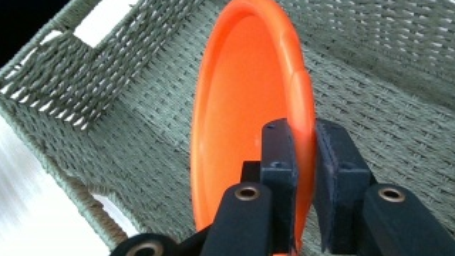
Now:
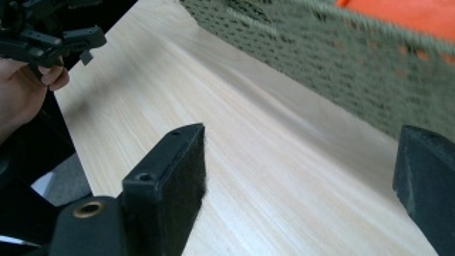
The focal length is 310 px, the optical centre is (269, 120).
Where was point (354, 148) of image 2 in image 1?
out of view
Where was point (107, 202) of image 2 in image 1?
on the gripper
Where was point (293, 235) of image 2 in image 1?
out of view
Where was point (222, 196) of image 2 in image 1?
out of view
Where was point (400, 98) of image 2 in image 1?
out of view
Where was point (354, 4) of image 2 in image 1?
hidden
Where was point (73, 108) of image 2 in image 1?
out of view
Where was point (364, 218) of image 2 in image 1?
out of view
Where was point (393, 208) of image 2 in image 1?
out of view
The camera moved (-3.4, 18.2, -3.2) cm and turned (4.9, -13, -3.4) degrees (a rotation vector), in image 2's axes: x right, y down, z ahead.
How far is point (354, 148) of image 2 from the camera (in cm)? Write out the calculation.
Same point in image 1: out of view, so can't triangulate
Depth: about 24.9 cm
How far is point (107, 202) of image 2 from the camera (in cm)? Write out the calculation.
Same point in image 1: it moves with the camera, so can't triangulate
Depth: about 6.7 cm
